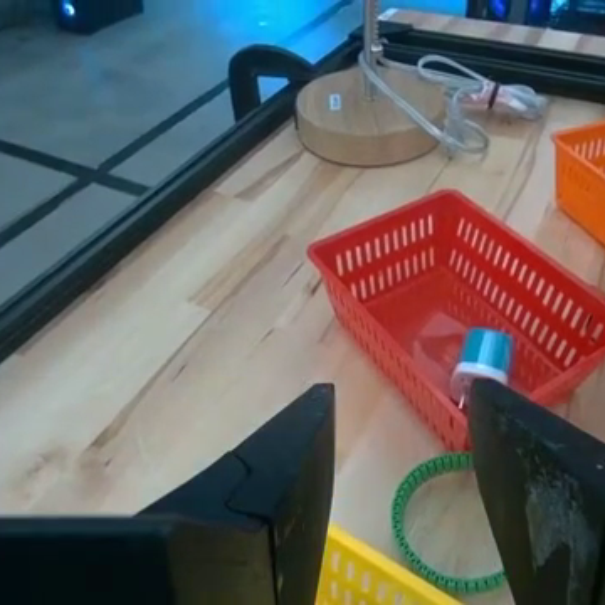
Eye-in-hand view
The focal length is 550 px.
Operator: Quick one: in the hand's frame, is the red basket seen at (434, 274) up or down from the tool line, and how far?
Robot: down: 53 mm
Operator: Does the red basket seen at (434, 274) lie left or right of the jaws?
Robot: right
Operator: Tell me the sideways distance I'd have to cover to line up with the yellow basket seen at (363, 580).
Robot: left: 8 mm
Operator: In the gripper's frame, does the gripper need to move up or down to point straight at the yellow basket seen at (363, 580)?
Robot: down
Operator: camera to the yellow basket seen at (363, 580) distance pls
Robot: roughly 204 mm
